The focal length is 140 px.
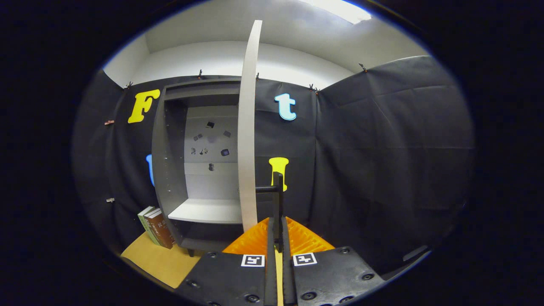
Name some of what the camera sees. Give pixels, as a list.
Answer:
- grey cabinet (170, 170)
- white shelf (208, 211)
- yellow-brown tabletop (157, 259)
- black handle (278, 191)

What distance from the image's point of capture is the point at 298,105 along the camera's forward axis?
379 mm

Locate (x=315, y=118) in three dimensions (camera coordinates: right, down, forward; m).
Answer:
(0.123, -0.140, 0.400)

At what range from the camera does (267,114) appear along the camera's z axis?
35.1 cm

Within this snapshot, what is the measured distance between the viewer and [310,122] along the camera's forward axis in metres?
0.395

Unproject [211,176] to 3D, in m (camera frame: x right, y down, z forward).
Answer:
(-0.101, 0.033, 0.202)

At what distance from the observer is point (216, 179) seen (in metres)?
0.204

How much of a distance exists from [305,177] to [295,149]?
0.096 meters

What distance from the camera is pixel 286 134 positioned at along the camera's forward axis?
371mm

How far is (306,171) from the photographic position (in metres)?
0.395

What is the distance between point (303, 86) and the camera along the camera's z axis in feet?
1.256

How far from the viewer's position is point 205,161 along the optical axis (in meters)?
0.200
